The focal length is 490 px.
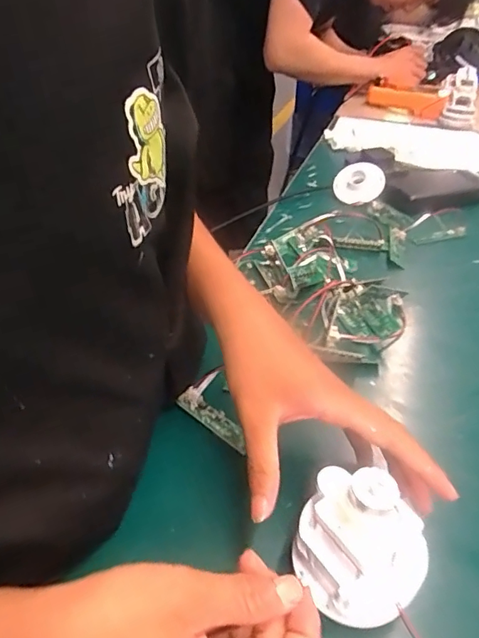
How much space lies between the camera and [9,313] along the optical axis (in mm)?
228

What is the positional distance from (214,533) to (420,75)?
1027 millimetres

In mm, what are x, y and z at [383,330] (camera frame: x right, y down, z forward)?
(132, 11, 450)

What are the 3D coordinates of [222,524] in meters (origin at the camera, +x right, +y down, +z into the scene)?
(-0.012, 0.138, 0.329)

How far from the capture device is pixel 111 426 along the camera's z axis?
0.29 metres

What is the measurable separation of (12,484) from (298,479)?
189 mm

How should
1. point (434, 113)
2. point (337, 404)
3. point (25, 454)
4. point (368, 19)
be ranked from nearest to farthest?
point (25, 454) → point (337, 404) → point (434, 113) → point (368, 19)

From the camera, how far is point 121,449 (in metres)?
0.29

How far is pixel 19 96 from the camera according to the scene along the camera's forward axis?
21.4 centimetres

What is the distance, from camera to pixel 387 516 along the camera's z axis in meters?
0.25

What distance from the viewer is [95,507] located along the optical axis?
283 millimetres

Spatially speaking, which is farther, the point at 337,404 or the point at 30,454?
the point at 337,404

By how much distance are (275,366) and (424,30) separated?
174.6 centimetres

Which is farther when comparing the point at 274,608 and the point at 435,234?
the point at 435,234

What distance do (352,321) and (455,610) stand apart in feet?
0.84

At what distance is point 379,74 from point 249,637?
1.10m

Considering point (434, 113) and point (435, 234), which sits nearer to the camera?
point (435, 234)

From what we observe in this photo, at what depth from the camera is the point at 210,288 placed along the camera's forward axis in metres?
0.34

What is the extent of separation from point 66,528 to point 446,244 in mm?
519

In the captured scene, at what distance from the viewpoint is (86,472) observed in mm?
278

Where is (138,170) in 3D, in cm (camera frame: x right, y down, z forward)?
(-5.0, -7.4, 24.2)

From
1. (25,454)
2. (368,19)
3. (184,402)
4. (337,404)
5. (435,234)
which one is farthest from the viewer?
(368,19)

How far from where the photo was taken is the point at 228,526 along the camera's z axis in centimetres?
32.8
